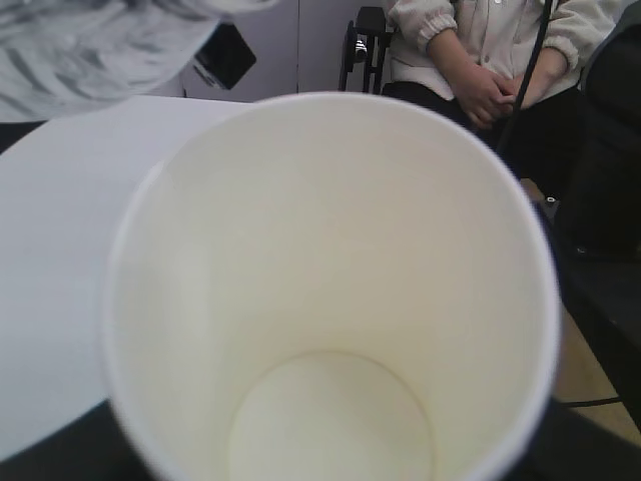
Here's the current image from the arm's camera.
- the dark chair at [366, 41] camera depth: 1023 mm
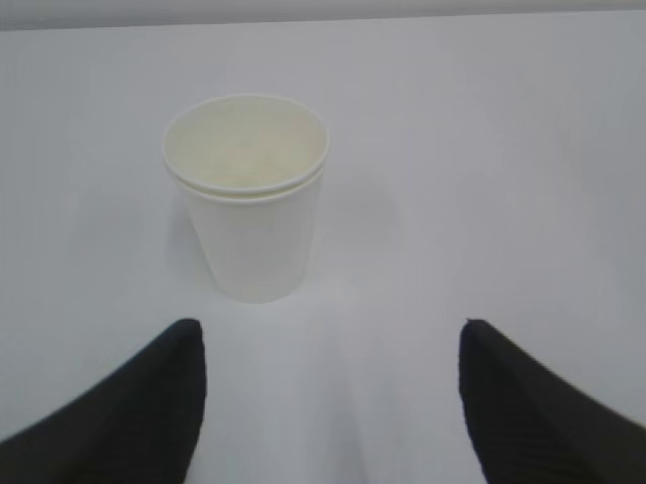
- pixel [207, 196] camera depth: 213 mm
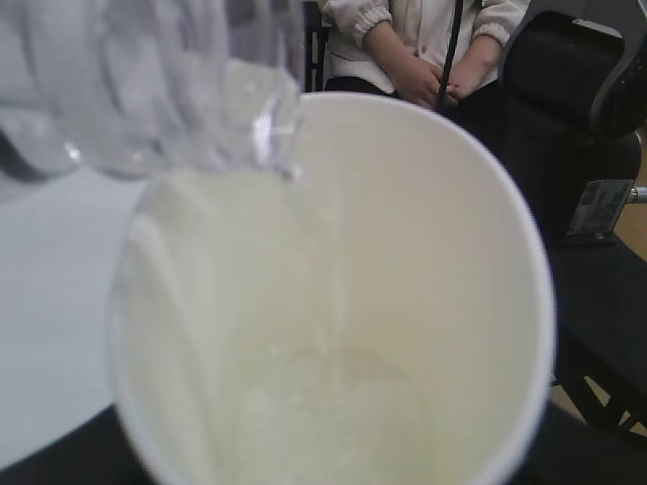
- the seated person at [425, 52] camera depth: 1076 mm
